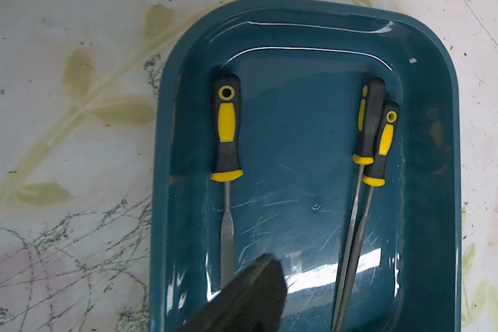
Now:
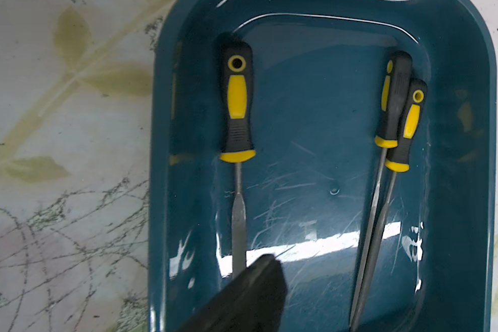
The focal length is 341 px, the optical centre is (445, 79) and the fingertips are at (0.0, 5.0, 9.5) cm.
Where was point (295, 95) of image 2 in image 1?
[279, 119]
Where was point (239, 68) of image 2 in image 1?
[229, 96]
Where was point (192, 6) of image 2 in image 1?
[191, 45]
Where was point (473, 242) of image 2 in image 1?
[446, 250]
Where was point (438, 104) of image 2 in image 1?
[410, 123]
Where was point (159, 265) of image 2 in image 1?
[159, 278]
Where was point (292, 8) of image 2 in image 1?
[276, 42]
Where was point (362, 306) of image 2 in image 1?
[344, 315]
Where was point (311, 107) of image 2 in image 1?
[294, 129]
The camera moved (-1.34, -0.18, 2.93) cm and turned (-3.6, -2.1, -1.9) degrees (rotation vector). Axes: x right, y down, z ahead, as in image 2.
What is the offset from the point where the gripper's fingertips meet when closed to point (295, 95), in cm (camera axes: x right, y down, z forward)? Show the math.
In image 1: (279, 119)
Lens distortion: small
Without the rotation = (279, 119) rotated by (3.6, 2.1, 1.9) degrees = (294, 92)
Parallax in y = 92 - 95 = -3 px, too small to triangulate
Depth ≈ 21.2 cm
Right of the camera = (x - centre x) * depth / focal length = (295 - 445) * 21.2 / 341 = -9.3 cm
Down from the camera = (y - centre y) * depth / focal length = (95 - 79) * 21.2 / 341 = 1.0 cm
Offset = (right, down, depth) - fingertips = (-9.3, 1.0, 21.2) - (0.0, 5.0, 9.5) = (-9.3, -4.0, 11.7) cm
Is that point where the fingertips would close? no
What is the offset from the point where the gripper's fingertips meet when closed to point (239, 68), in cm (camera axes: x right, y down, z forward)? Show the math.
In image 1: (229, 96)
Lens distortion: small
Without the rotation = (229, 96) rotated by (3.6, 2.1, 1.9) degrees = (246, 68)
Parallax in x = 246 - 239 = 7 px, too small to triangulate
Depth ≈ 18.5 cm
Right of the camera = (x - centre x) * depth / focal length = (239 - 445) * 18.5 / 341 = -11.2 cm
Down from the camera = (y - centre y) * depth / focal length = (68 - 79) * 18.5 / 341 = -0.6 cm
Offset = (right, down, depth) - fingertips = (-11.2, -0.6, 18.5) - (0.0, 5.0, 9.5) = (-11.2, -5.6, 9.0) cm
Is that point where the fingertips would close? no
